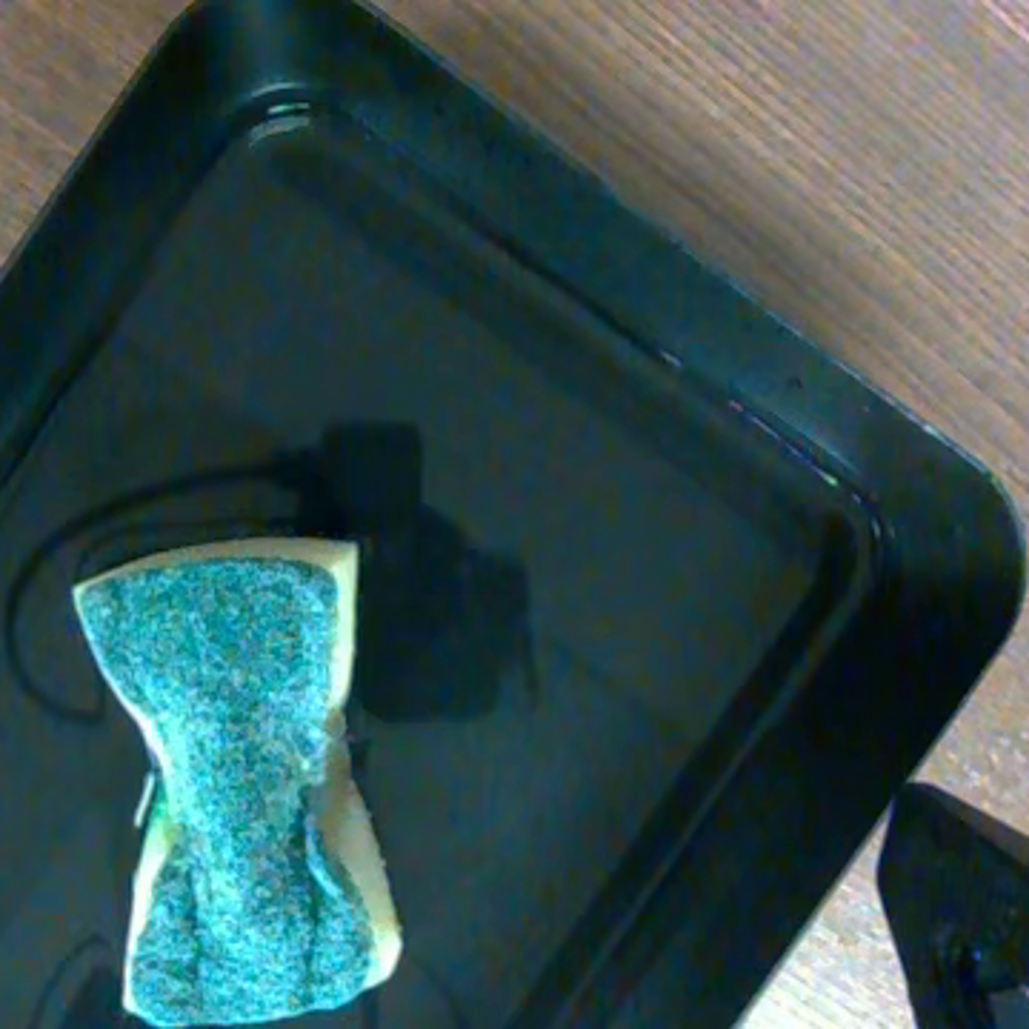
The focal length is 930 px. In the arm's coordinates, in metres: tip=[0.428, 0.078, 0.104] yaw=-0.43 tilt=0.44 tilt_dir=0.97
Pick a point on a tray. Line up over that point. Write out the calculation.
Tray: pixel (338, 324)
Where the gripper would land: (390, 659)
Gap right in the image: about -0.011 m
Gap up in the image: about 0.073 m
Image right, in the arm's axes = (cos(yaw), sin(yaw)) = (cos(-0.43), sin(-0.43)) = (0.909, -0.417)
Image up, in the arm's axes = (-sin(yaw), cos(yaw)) = (0.417, 0.909)
Move = gap right * image right + gap up * image up = -0.011 * (0.909, -0.417) + 0.073 * (0.417, 0.909) = (0.020, 0.071) m
New position = tip + move = (0.428, 0.078) + (0.020, 0.071) = (0.448, 0.149) m
Distance to move = sqrt(0.020^2 + 0.071^2) = 0.074 m
Already lined up (within 0.02 m)? 0.074 >= 0.02, so no
